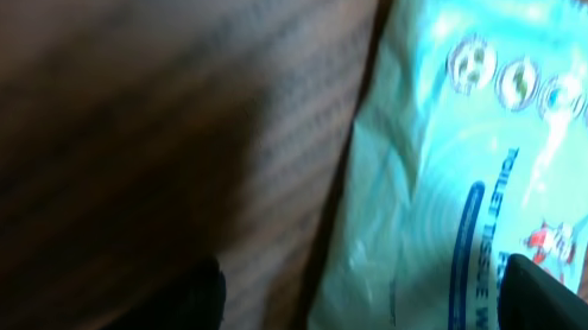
Query: Along the approach direction, how far is the wipes packet past the fingertips? Tell me briefly.
Result: The wipes packet: 1.8 cm.
Query: What is the lateral distance, with direction, from the gripper tips to the wipes packet? Tell me briefly.
Result: It comes to 3.8 cm right.
